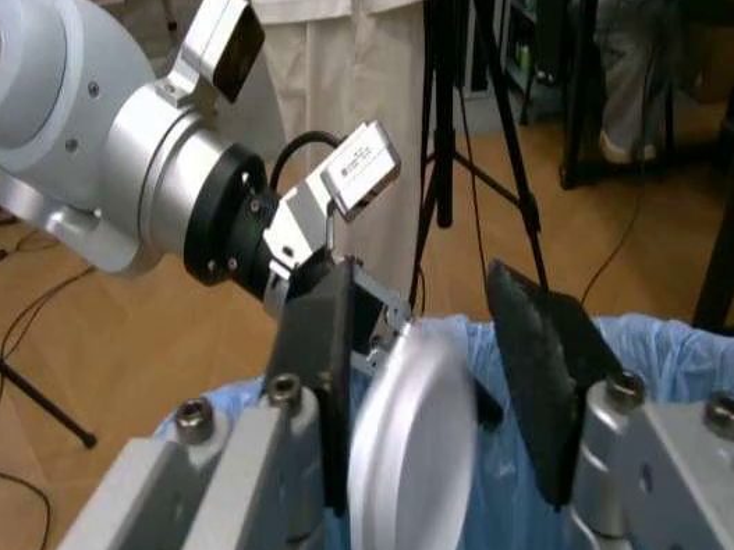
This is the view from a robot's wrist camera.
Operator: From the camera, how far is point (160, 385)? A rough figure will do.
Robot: 1.4 m.
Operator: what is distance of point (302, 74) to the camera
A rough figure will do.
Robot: 0.7 m.
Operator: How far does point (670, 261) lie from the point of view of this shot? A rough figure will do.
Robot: 1.6 m.
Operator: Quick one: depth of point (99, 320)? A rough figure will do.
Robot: 1.7 m.
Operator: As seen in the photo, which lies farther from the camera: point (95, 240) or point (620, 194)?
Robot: Point (620, 194).
